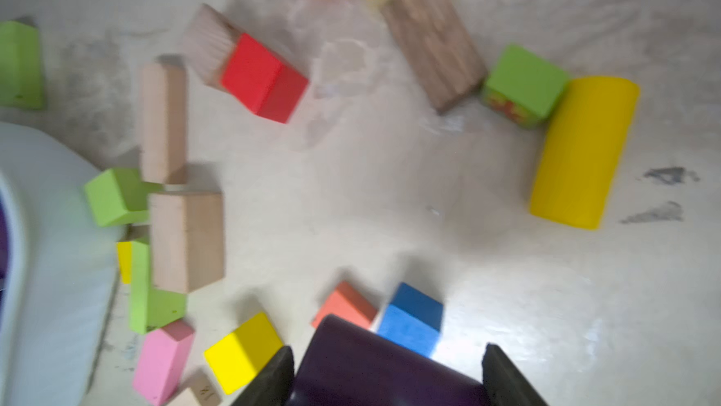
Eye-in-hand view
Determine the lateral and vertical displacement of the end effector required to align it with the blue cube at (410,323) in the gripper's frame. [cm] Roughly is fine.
right: 1 cm, down: 2 cm

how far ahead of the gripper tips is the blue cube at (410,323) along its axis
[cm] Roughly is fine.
4 cm

